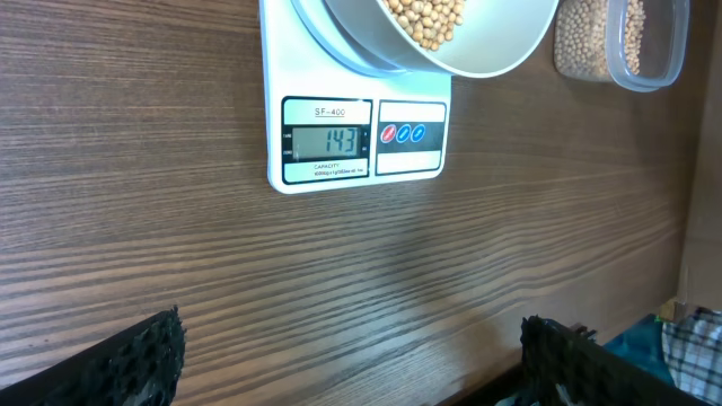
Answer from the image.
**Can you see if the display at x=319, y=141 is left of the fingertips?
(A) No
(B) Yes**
B

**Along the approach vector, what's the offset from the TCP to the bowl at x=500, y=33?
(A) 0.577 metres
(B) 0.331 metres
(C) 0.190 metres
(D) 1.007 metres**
C

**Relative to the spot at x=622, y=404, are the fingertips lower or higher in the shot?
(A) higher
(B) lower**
A

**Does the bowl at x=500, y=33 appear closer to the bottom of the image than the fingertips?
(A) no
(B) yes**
A

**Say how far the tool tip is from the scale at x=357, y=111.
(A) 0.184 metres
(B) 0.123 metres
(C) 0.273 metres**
A

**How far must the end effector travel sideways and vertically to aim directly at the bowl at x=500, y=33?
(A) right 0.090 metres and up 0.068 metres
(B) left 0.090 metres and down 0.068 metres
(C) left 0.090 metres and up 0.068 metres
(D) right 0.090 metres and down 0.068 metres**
A

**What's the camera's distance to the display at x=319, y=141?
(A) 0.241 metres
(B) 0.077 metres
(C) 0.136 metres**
A

